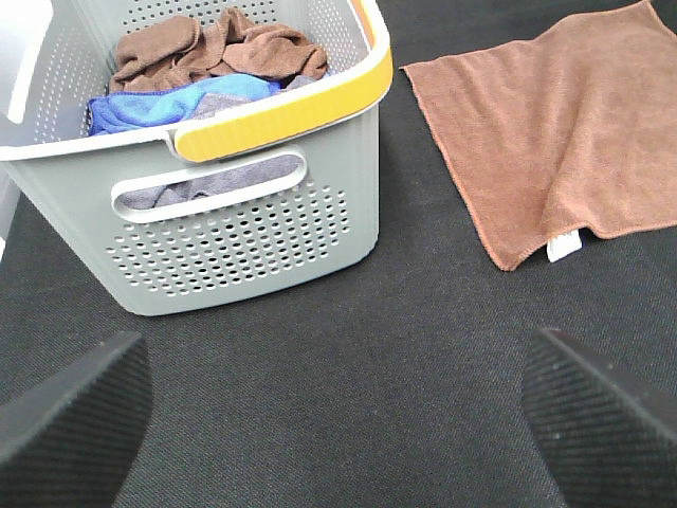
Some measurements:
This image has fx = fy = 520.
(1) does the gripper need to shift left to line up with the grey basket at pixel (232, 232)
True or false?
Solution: True
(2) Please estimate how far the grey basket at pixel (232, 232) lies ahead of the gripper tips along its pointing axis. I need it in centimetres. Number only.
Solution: 24.1
